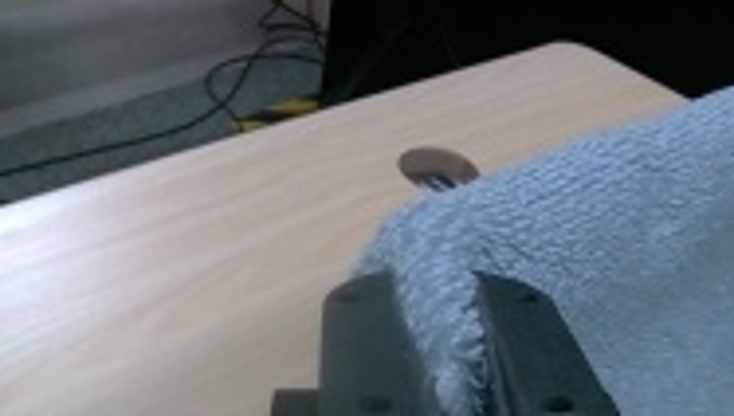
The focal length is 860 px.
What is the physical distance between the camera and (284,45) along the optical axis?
88.26 inches

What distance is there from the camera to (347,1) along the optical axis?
1.56 m

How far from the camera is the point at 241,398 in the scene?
0.34 meters

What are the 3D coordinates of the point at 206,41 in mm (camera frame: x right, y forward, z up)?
(-392, 2109, 400)

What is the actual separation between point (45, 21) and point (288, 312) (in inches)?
69.91

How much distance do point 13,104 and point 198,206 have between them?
1.47 m

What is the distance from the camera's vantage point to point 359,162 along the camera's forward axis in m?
0.50

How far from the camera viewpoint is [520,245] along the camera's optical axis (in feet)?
0.50

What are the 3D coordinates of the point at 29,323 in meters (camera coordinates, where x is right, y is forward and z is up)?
(-0.143, 0.354, -0.049)

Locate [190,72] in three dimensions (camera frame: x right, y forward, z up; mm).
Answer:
(-415, 2029, 313)

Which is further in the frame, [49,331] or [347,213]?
[347,213]

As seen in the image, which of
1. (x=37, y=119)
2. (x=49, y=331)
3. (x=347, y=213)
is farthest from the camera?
(x=37, y=119)

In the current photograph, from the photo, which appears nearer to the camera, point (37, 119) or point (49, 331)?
point (49, 331)

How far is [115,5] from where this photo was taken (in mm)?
2062

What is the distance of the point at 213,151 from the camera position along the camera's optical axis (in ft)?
1.59

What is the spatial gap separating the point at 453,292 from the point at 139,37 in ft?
6.62

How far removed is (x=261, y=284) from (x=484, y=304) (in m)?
0.30

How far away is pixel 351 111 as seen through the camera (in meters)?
0.55

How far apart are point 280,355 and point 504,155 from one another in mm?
234

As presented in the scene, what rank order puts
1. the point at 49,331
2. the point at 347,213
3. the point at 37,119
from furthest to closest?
the point at 37,119
the point at 347,213
the point at 49,331

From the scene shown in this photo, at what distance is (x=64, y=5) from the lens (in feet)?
6.58

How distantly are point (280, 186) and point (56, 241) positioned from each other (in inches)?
4.90
